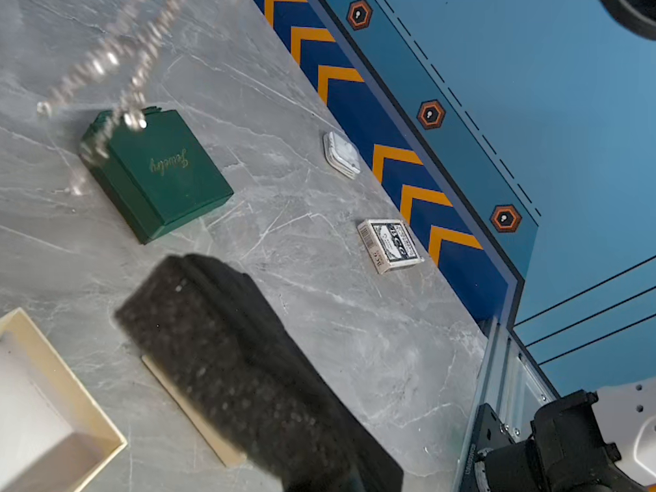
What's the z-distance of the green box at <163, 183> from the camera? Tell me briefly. It's roughly 32.4 cm from the lens.
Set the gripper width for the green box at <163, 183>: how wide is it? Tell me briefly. About 8.4 cm across.
